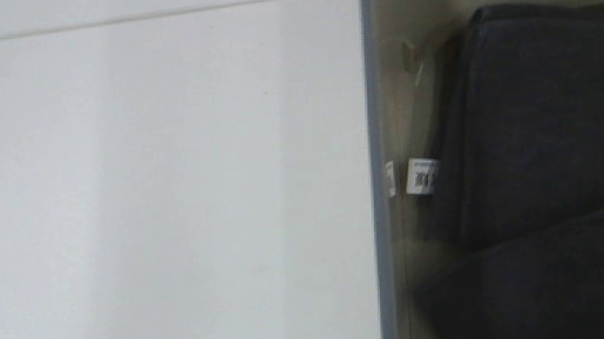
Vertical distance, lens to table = 432mm
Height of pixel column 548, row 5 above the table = 54mm
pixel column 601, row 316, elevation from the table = 35mm
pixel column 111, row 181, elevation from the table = 0mm
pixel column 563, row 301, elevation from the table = 34mm
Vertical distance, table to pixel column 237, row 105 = 0mm
